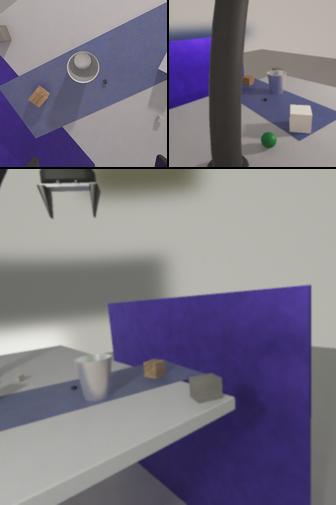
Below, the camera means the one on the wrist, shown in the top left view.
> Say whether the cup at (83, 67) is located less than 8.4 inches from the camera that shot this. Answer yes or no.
No.
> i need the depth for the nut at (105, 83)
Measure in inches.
About 19.4 inches.
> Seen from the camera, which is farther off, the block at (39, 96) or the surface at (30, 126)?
The surface at (30, 126).
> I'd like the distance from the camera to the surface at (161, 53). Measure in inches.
About 18.5 inches.
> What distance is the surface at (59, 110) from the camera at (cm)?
About 52.4 centimeters.
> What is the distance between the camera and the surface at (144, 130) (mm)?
About 564 millimeters.
